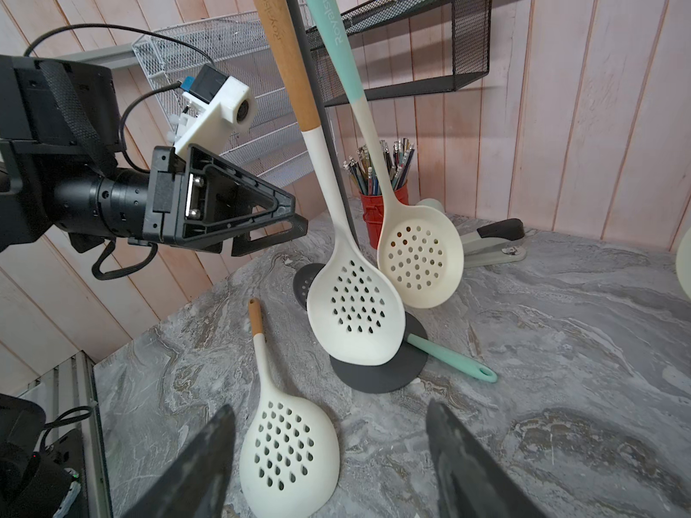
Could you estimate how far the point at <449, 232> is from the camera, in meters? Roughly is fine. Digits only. 0.32
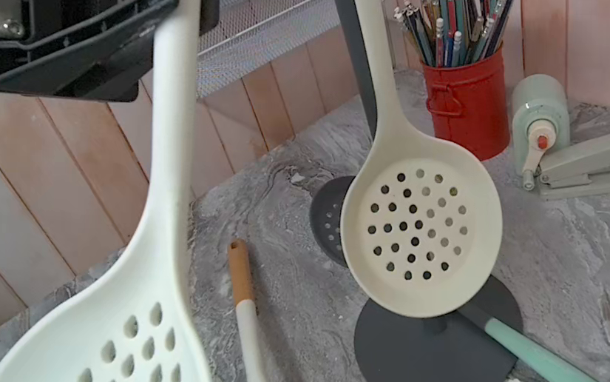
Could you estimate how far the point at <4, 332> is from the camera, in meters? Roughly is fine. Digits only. 0.62
